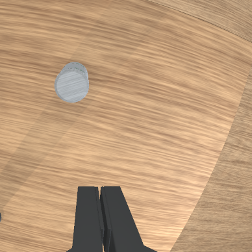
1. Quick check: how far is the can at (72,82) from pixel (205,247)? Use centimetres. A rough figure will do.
It comes to 190 cm.
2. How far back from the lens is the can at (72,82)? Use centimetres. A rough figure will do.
About 37 cm.
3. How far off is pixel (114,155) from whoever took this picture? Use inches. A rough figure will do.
Close to 22 in.
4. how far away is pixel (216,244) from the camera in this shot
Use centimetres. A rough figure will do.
Looks like 181 cm.
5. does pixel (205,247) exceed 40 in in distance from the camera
yep
